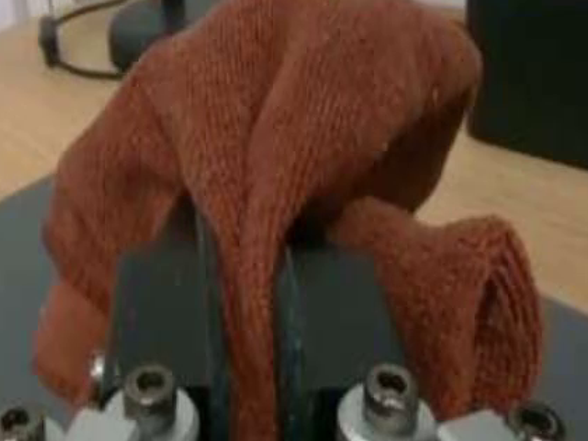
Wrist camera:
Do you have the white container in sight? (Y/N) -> N
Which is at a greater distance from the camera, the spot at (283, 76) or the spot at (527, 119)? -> The spot at (527, 119)
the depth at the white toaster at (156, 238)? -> I don't see any white toaster in this image.
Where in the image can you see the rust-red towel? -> (284, 125)
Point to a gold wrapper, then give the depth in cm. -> I can't answer that: there isn't a gold wrapper in the photo.
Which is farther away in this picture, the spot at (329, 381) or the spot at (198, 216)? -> The spot at (198, 216)
